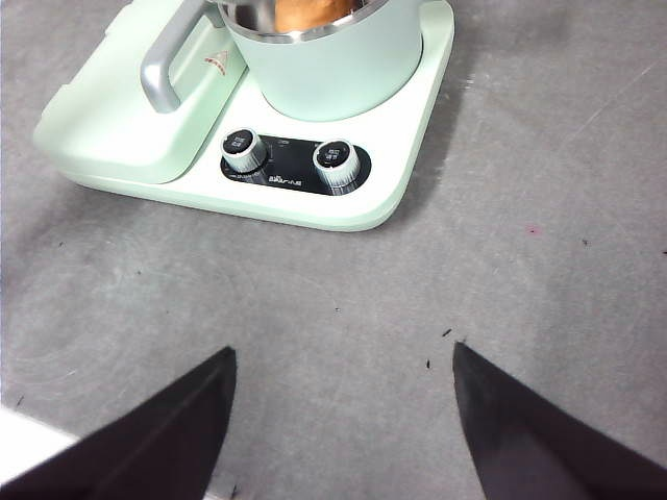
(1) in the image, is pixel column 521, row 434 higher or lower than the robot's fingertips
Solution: lower
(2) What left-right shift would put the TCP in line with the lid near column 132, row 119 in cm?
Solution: left 18.2cm
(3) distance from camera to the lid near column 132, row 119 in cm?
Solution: ~41.2cm
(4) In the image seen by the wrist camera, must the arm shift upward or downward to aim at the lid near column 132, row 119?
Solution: up
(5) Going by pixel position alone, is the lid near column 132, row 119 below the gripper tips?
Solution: no
